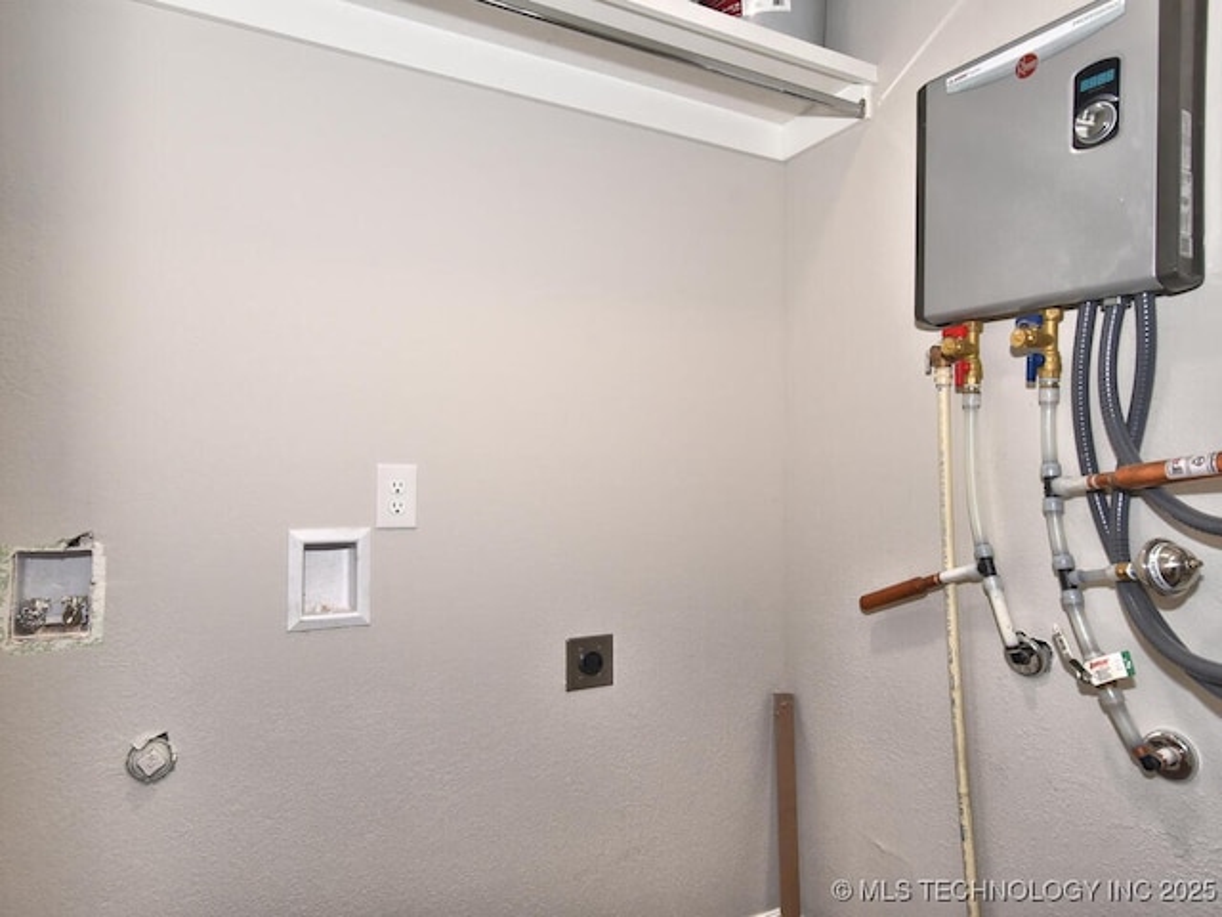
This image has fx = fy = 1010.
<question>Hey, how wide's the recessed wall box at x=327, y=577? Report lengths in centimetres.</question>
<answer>16.0 cm</answer>
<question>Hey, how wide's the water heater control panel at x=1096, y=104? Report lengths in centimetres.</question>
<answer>6.5 cm</answer>
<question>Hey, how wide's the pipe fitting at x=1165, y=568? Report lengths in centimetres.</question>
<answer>7.2 cm</answer>
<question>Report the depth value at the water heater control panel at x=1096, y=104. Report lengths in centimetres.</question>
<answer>141.1 cm</answer>
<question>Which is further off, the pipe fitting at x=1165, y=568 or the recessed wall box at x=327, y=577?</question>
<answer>The recessed wall box</answer>
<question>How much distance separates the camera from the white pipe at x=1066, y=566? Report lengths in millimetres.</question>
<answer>1467 mm</answer>
